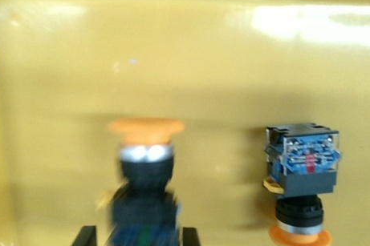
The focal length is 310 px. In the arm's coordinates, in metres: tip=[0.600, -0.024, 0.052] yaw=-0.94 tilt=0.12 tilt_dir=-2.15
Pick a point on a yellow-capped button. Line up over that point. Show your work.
Yellow-capped button: pixel (143, 204)
Where the gripper would land: (140, 244)
Gap right in the image ≈ 0.002 m
Gap up in the image ≈ 0.021 m
Image right, in the arm's axes = (cos(yaw), sin(yaw)) = (cos(-0.94), sin(-0.94)) = (0.590, -0.808)
Image up, in the arm's axes = (-sin(yaw), cos(yaw)) = (0.808, 0.590)
Move = gap right * image right + gap up * image up = 0.002 * (0.590, -0.808) + 0.021 * (0.808, 0.590) = (0.018, 0.011) m
New position = tip + move = (0.600, -0.024) + (0.018, 0.011) = (0.618, -0.013) m
Length of the move = sqrt(0.018^2 + 0.011^2) = 0.021 m
Already lined up (within 0.02 m)? 0.021 >= 0.02, so no
